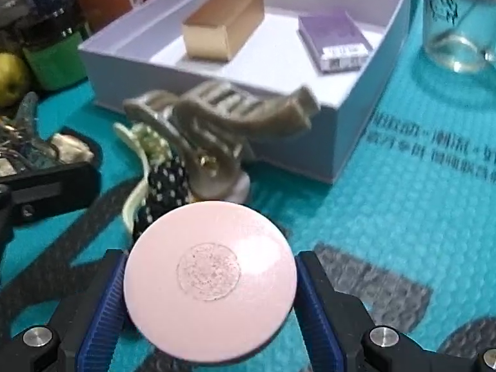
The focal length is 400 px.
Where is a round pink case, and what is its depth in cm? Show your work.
Location: (211, 290)
Endpoints: (124, 282), (295, 282)
Size in pixels = 295 − 124 = 171 px
True size ≈ 4.7 cm
Distance from the camera = focal length × true size / size in pixels = 400 × 4.7 / 171 = 11.0 cm
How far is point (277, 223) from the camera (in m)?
0.22
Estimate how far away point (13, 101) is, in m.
0.38
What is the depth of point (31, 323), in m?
0.20
